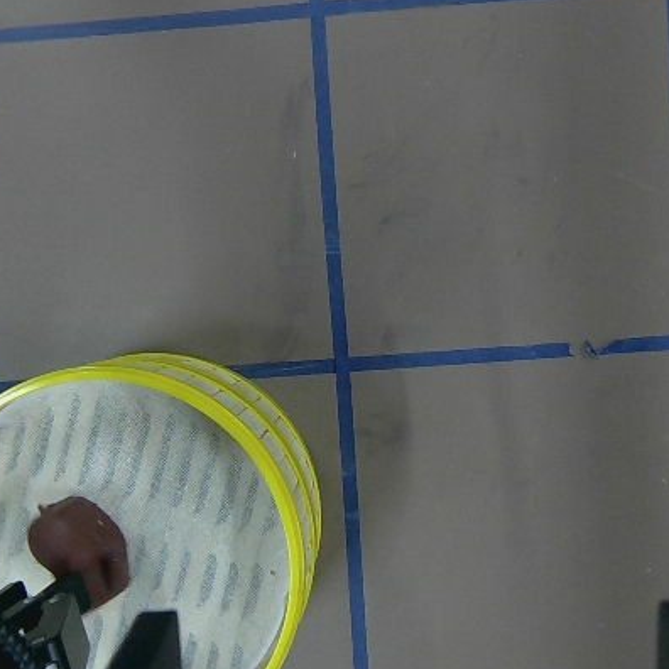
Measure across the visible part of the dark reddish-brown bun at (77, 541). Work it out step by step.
Real span ≈ 6.4 cm
Endpoints: (40, 508), (126, 586)
Apparent span = √((126 − 40)² + (586 − 508)²) = 116 px
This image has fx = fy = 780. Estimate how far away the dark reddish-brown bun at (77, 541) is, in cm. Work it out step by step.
Depth = focal length × real span ÷ apparent span = 780 × 6.4 ÷ 116 = 43.0 cm
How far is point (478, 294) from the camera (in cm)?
52.7
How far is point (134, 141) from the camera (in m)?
0.53
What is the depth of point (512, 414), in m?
0.53
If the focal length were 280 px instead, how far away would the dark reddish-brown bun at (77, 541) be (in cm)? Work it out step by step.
Depth = focal length × real span ÷ apparent span = 280 × 6.4 ÷ 116 = 15.4 cm
